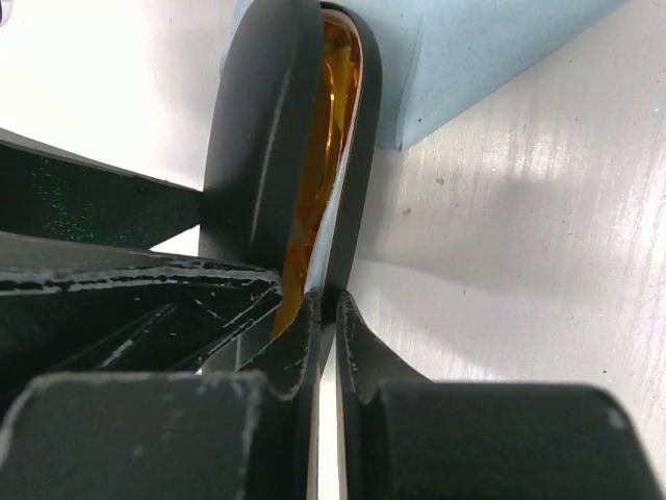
camera range to point (596, 201)	11.9 cm
sensor-to-point (69, 67) distance	23.9 cm
point (70, 78) depth	24.1 cm
larger camera distance point (61, 210) or point (438, 334)	point (438, 334)
farther item, point (102, 301) vs point (540, 355)	point (540, 355)
